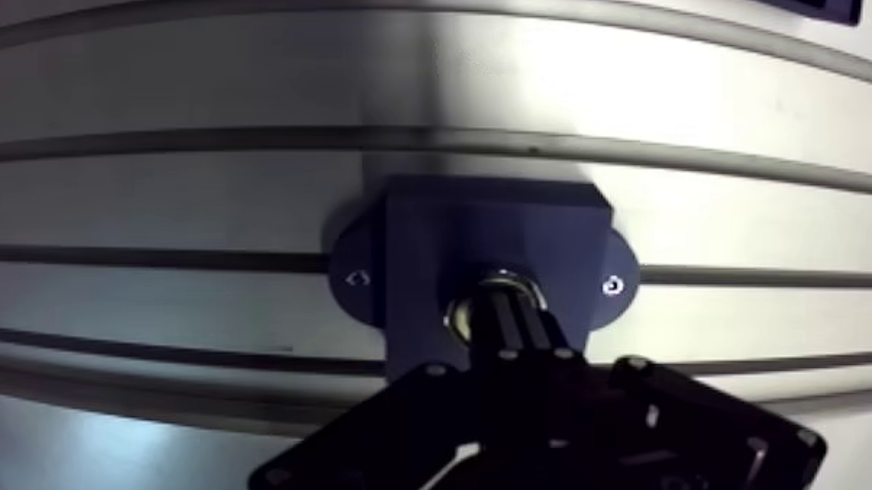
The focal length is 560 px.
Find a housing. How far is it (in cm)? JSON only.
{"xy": [438, 231], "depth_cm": 17.8}
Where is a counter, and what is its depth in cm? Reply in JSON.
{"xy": [164, 173], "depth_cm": 19.6}
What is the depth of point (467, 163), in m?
0.19
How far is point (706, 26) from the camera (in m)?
0.17
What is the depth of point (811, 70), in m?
0.17
